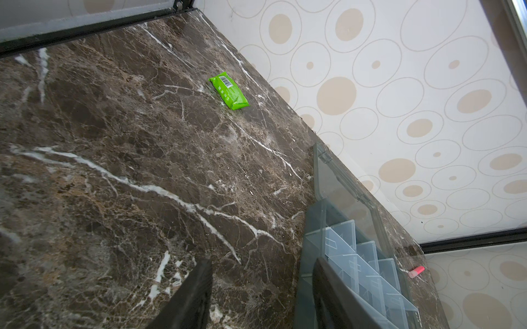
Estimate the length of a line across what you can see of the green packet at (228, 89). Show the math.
True size ≈ 6.9 cm
Opposite edges: (218, 75), (240, 107)
Apparent size = √((240 - 218)² + (107 - 75)²) = 39 px
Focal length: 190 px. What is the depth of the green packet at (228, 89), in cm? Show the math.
Distance from the camera = focal length · true size / apparent size = 190 · 6.9 / 39 = 33.6 cm
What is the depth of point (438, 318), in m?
0.57
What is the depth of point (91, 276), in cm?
15.1
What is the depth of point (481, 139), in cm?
50.4
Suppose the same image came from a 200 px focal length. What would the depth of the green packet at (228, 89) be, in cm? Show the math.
Distance from the camera = focal length · true size / apparent size = 200 · 6.9 / 39 = 35.4 cm
